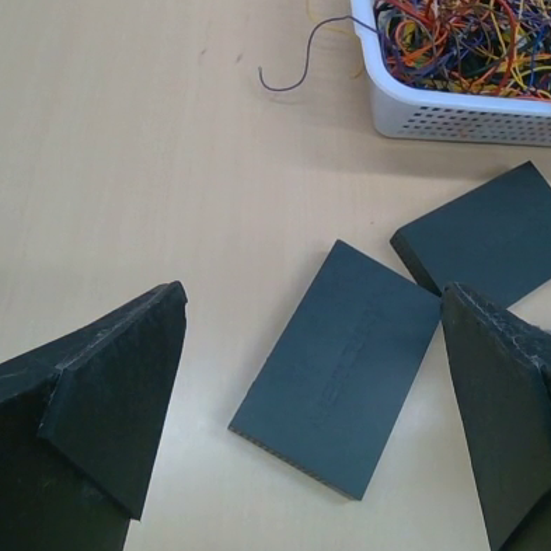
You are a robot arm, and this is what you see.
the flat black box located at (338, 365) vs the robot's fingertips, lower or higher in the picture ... Lower.
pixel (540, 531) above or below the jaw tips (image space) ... Below.
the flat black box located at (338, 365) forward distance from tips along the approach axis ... 8.8 centimeters.
